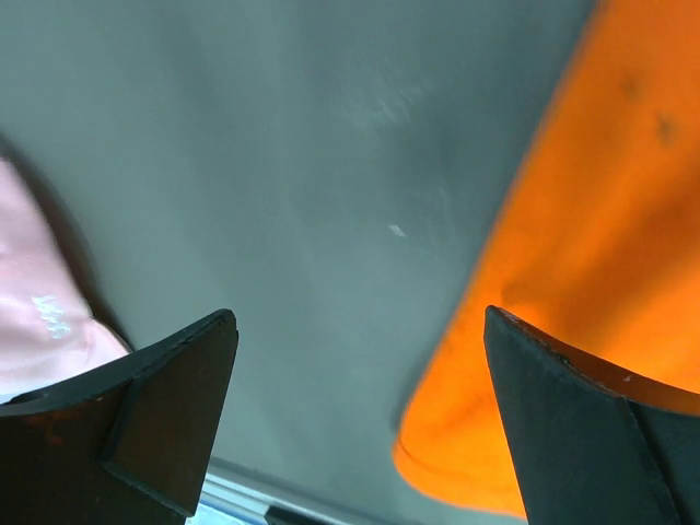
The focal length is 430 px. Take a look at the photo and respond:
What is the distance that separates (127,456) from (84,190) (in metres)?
0.224

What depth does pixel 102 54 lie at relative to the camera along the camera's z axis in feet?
0.620

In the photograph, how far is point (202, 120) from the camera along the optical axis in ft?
0.605

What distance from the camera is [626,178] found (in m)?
0.122

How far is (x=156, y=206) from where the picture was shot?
23.0 centimetres

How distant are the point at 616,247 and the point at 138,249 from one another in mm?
251

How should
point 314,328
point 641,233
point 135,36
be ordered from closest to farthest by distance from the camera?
point 641,233, point 135,36, point 314,328

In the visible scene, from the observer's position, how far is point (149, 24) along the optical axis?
170 millimetres

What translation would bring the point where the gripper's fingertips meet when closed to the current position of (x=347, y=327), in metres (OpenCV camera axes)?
(-0.005, 0.013, 0.066)

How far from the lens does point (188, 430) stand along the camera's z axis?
0.108 meters

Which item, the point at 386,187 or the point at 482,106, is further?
the point at 386,187

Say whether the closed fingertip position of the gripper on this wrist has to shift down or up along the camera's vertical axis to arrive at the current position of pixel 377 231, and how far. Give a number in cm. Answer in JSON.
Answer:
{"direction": "up", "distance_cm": 3.2}

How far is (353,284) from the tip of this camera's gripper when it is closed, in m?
0.049

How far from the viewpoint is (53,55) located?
8.00 inches

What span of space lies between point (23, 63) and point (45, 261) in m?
0.116

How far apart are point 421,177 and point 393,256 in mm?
38

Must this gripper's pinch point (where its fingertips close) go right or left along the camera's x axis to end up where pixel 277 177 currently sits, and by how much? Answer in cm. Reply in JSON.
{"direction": "left", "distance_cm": 3.5}

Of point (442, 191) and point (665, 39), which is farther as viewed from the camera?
point (442, 191)

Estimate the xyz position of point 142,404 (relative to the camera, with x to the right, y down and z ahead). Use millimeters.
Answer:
(-43, 29, 86)

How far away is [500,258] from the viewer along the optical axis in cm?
15.4

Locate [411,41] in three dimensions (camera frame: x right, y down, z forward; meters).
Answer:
(0.017, -0.069, 0.131)

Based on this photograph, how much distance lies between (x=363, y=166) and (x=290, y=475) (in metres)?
0.280

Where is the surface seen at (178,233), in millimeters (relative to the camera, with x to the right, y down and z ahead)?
(-97, -16, 235)

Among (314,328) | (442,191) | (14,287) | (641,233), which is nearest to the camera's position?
(641,233)

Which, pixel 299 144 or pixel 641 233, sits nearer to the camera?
pixel 641 233

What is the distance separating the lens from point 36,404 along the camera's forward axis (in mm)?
68
